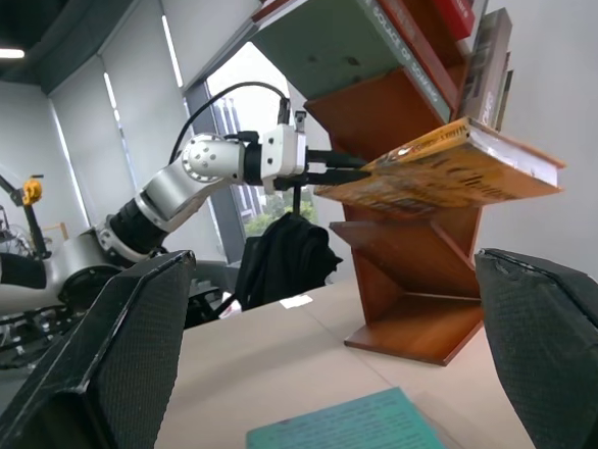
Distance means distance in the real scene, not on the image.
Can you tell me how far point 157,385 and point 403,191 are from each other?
38.3 centimetres

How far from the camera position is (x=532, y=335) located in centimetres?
7.5

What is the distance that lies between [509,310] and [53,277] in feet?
1.537

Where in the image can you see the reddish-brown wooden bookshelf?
[404, 114]

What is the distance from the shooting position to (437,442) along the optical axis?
0.329 metres

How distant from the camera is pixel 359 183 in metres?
0.417

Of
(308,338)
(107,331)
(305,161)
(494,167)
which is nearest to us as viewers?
(107,331)

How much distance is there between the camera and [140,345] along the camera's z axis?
69 mm

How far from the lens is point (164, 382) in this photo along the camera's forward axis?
0.260ft

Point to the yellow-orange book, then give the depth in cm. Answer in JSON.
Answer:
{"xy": [456, 169], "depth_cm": 33.8}

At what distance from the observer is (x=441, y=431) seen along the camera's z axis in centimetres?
37.8

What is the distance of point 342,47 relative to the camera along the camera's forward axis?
0.427 metres

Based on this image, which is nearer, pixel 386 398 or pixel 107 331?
pixel 107 331

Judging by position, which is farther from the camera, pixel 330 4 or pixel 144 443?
pixel 330 4

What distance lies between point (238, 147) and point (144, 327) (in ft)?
1.232

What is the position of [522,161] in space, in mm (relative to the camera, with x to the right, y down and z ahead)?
(179, -50, 321)

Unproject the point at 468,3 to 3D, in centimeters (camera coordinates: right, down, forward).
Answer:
(21.6, -28.1, 50.6)

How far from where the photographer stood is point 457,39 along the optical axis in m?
0.515

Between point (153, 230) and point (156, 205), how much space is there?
0.030m
